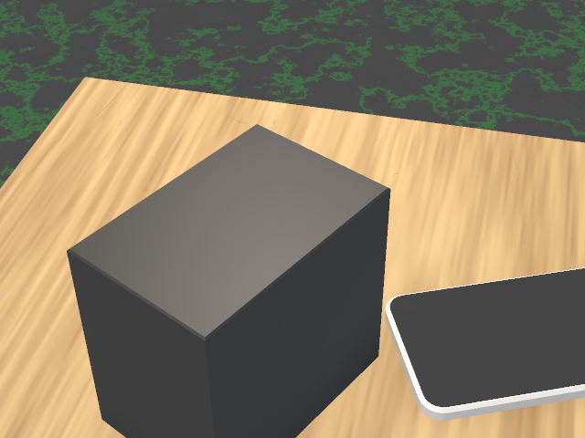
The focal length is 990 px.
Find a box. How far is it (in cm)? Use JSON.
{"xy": [235, 294], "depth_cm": 34.2}
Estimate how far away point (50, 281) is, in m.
0.491
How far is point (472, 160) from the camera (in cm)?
56.5
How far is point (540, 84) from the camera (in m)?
1.911
